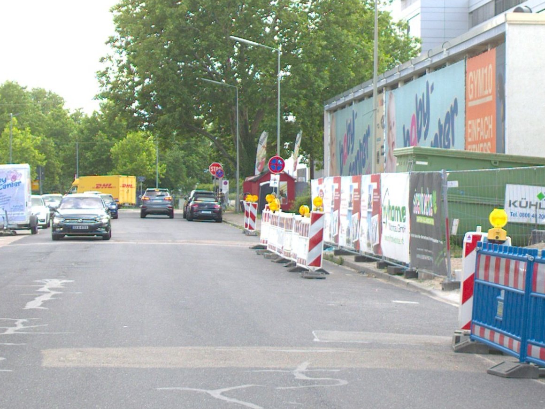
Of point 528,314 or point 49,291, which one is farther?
point 49,291

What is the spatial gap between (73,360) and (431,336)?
4486mm

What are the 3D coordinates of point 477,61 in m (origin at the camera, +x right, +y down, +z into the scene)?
(7.75, -5.37, 60.94)

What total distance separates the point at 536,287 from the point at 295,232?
23347 millimetres

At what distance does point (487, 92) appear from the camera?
59.3 meters

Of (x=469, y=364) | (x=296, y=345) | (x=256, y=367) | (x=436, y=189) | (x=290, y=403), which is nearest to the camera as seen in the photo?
(x=290, y=403)

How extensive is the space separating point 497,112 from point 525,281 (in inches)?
1692

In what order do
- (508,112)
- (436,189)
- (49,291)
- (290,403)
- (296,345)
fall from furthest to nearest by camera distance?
(508,112)
(436,189)
(49,291)
(296,345)
(290,403)

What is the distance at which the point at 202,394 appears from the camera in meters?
11.7

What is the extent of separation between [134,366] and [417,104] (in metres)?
61.4

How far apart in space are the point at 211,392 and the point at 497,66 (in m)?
46.9

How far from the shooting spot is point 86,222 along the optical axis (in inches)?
1999

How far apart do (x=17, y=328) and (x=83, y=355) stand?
2.70 meters

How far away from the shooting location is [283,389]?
1217 cm

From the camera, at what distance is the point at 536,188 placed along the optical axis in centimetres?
4139

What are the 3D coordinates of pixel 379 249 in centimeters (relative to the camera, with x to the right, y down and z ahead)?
(250, 104, 3737)

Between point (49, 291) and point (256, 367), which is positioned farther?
point (49, 291)

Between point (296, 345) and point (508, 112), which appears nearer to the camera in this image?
point (296, 345)

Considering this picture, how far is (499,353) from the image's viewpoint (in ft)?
51.4

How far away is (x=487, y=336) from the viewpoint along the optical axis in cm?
1645

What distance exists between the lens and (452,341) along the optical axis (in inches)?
651

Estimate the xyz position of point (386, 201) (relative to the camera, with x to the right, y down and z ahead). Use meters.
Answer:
(2.48, -0.06, 34.99)

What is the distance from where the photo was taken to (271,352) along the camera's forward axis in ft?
48.4
